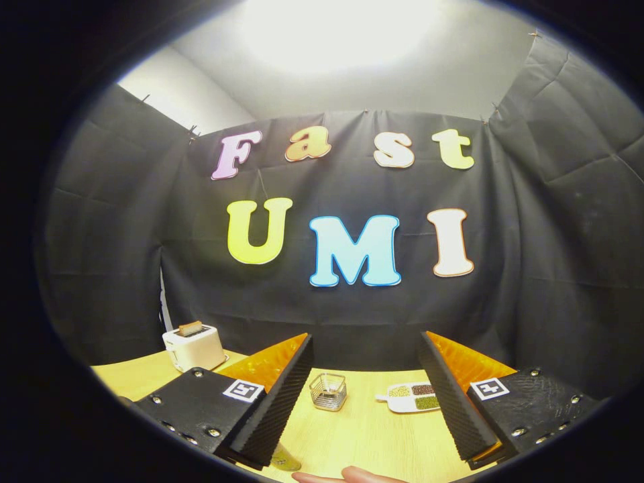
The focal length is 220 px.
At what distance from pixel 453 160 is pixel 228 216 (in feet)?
3.460

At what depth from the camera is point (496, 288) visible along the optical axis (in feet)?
2.001

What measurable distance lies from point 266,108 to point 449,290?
3.072m

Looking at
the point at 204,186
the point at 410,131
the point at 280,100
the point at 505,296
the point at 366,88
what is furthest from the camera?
the point at 280,100

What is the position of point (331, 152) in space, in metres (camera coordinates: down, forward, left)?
(-0.459, 0.921, -0.027)

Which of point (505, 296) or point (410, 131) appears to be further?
point (410, 131)

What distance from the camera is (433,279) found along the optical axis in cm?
70.1

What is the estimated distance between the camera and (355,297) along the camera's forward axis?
761 millimetres

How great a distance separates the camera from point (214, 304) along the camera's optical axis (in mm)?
903

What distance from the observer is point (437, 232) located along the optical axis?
2.382ft

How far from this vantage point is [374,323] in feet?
2.372

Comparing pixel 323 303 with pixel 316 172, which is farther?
pixel 316 172

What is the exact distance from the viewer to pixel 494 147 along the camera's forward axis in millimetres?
699

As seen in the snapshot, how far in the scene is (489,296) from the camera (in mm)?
618

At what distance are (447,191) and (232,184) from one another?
3.245ft

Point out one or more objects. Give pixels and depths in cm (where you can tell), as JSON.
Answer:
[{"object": "wooden table", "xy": [361, 436]}, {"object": "white divided dish", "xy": [413, 397], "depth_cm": 39.1}, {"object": "small clear glass cup", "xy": [328, 391]}, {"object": "white toaster", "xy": [194, 346], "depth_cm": 53.1}]

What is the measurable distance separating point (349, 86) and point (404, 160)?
181.6 centimetres

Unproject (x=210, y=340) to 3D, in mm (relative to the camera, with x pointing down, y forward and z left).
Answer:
(378, 625, 410)
